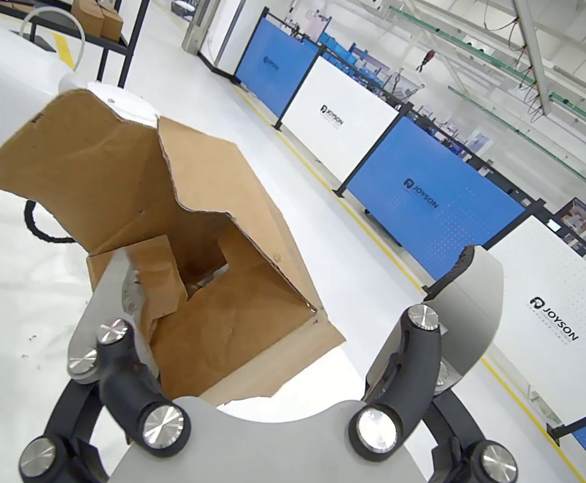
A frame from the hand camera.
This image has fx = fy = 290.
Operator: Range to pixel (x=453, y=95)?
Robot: Around 452 cm.
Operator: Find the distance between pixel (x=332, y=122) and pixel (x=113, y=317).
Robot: Around 308 cm.
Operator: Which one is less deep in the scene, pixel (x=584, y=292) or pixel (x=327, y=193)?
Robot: Pixel (x=584, y=292).
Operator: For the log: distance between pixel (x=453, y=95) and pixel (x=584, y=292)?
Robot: Around 372 cm.
